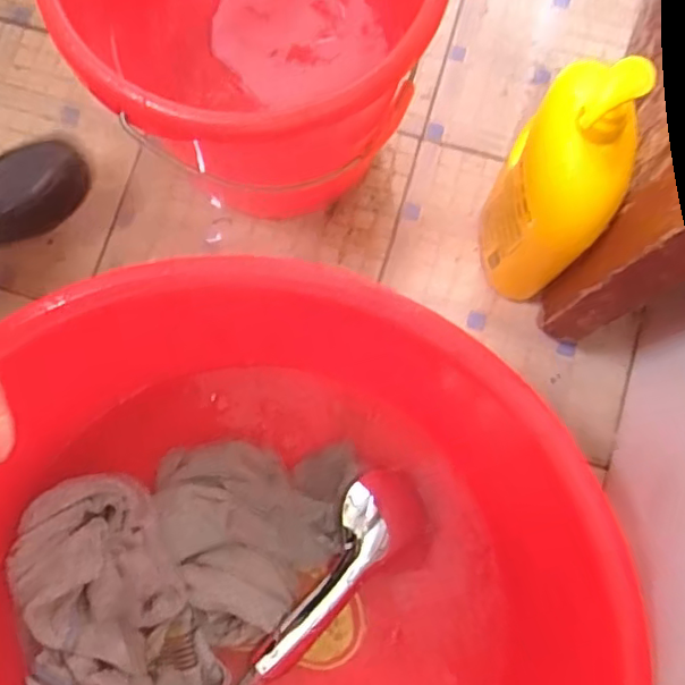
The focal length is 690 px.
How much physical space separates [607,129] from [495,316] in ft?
0.874

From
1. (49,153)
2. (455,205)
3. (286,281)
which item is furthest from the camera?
(455,205)

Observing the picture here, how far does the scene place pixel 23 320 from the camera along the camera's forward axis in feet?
1.725

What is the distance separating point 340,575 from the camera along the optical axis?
2.127ft

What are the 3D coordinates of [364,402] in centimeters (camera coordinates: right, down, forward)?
(2.1, 5.7, 66.2)

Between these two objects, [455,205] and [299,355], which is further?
[455,205]

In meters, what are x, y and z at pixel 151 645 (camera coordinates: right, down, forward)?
(-0.179, 0.284, 0.643)

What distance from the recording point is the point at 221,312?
21.91 inches

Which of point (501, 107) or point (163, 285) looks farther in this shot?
point (501, 107)

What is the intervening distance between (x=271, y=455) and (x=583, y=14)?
63.0 centimetres

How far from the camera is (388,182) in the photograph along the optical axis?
2.493 ft

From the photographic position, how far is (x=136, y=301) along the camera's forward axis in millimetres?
533

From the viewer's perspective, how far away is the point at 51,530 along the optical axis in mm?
615

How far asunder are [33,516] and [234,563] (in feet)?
0.606

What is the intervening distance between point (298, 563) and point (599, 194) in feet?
1.376

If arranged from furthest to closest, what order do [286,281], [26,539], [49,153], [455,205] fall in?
1. [455,205]
2. [49,153]
3. [26,539]
4. [286,281]

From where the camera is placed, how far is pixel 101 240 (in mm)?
740

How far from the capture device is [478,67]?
2.608 ft

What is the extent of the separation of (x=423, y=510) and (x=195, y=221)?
15.31 inches

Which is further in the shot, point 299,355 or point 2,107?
point 2,107

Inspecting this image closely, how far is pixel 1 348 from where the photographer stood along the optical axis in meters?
0.527

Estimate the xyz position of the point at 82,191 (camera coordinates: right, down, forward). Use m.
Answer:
(-0.258, -0.150, 0.682)

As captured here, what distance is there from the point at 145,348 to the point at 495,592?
15.33 inches
